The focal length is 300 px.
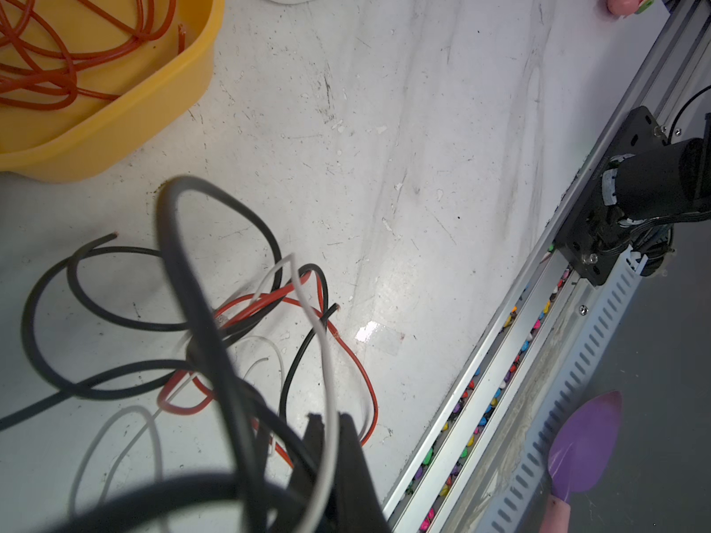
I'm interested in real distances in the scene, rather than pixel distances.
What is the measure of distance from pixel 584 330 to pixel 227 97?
0.39m

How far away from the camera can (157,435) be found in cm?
18.9

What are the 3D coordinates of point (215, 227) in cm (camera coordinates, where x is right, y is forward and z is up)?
(-9.9, 20.4, 2.6)

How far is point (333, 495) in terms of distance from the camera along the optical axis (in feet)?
0.21

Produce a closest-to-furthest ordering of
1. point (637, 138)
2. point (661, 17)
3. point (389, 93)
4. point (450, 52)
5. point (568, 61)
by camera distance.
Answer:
point (389, 93)
point (450, 52)
point (568, 61)
point (637, 138)
point (661, 17)

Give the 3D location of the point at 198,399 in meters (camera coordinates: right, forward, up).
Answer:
(-0.107, 0.198, -0.084)

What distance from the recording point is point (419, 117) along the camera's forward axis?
26.7 centimetres

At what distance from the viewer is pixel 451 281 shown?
274mm

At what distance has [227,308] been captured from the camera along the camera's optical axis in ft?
0.67

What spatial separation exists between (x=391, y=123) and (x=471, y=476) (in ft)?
0.98

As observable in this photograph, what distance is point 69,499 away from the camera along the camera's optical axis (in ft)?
0.56

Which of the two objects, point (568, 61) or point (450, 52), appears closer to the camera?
point (450, 52)

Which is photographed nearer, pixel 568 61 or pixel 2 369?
pixel 2 369

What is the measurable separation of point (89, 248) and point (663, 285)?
56.2 centimetres

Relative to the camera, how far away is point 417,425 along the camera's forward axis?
257mm

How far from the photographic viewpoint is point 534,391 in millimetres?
305

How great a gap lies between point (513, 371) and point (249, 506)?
0.30 meters
